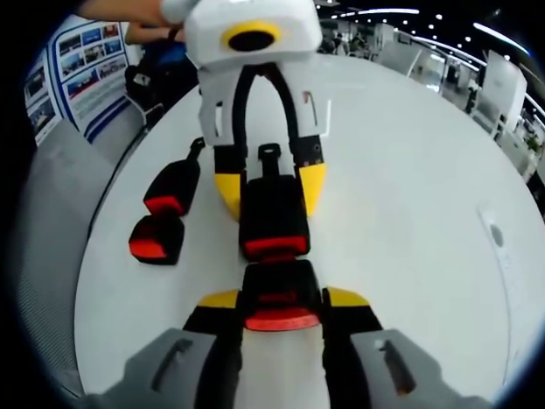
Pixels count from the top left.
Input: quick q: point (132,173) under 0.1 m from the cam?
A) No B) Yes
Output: A
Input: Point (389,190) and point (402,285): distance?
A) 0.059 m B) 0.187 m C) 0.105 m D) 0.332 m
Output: C
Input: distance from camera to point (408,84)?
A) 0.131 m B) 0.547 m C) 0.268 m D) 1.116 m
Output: B
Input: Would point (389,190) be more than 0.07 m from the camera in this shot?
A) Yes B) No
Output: A
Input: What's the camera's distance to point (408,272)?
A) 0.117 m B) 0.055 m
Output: A
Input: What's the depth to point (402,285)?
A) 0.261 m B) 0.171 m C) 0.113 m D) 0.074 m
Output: C
